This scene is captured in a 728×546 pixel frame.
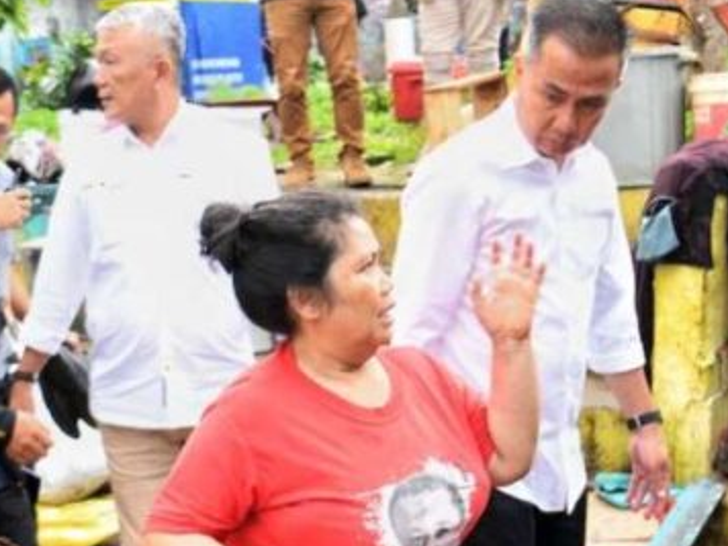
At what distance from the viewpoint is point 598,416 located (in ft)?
16.5

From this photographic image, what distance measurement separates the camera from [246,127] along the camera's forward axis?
3.72 meters

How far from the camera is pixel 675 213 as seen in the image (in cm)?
469

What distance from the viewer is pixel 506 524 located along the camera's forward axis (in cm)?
284

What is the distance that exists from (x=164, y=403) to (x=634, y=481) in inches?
50.3

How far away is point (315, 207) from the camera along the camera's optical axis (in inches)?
84.9

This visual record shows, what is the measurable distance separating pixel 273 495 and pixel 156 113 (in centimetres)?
178

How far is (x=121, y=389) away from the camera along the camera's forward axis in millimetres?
3579

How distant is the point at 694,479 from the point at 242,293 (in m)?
2.98

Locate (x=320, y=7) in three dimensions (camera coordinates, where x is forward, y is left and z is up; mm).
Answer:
(6551, 218, 1338)

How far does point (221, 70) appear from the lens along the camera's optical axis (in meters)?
10.8

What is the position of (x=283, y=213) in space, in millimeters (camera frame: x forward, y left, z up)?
(2140, 132, 97)

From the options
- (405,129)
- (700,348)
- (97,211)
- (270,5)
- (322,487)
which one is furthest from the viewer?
(405,129)

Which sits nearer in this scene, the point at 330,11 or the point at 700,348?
the point at 700,348

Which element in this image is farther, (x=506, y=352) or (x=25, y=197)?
(x=25, y=197)

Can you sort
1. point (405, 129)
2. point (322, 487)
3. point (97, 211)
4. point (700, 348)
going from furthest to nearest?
point (405, 129), point (700, 348), point (97, 211), point (322, 487)

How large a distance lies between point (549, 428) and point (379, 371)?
0.84 metres

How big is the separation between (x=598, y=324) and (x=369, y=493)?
52.8 inches

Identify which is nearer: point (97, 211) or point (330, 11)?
point (97, 211)

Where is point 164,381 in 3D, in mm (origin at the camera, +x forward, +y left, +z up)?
(3537, 536, -293)

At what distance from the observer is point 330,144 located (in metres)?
9.30

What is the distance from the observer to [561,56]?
2.71 metres

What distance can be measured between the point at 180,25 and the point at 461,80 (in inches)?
100
